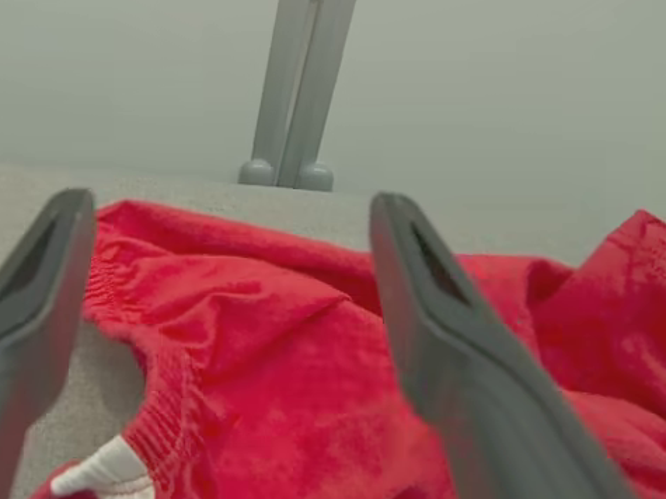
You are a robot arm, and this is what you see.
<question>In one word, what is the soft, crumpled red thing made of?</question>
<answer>Fabric</answer>
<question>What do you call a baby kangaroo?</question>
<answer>A joey</answer>
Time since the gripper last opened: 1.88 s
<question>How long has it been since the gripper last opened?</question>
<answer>It has been 1.88 s since the gripper last opened.</answer>
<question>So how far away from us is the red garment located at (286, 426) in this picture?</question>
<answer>24.6 cm.</answer>
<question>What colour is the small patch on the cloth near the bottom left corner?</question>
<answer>The small patch is white.</answer>
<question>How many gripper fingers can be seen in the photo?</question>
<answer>Two gripper fingers can be seen.</answer>
